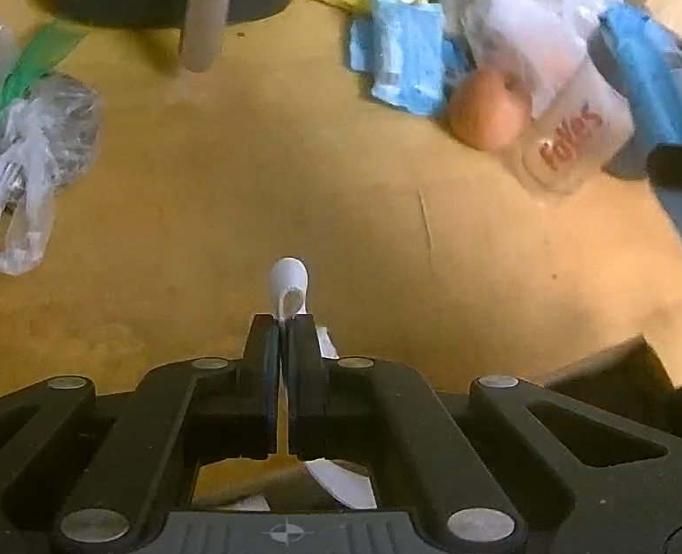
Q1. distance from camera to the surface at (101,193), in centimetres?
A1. about 44.9 cm

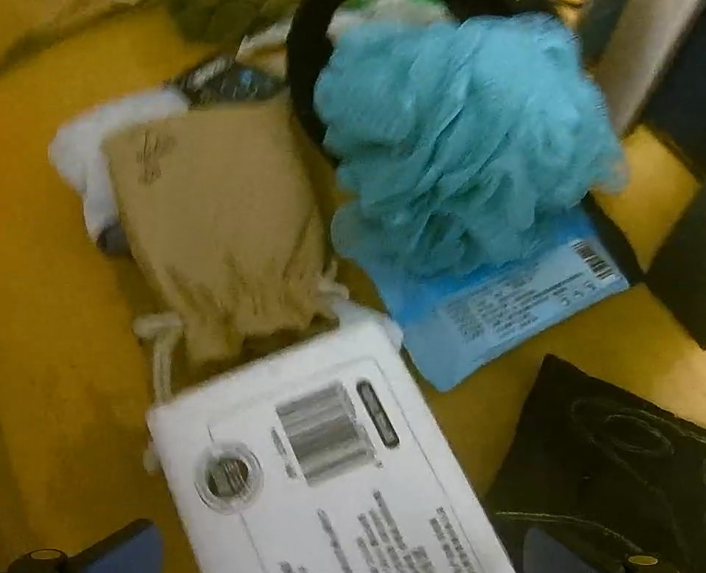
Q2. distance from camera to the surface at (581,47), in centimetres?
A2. about 35.5 cm

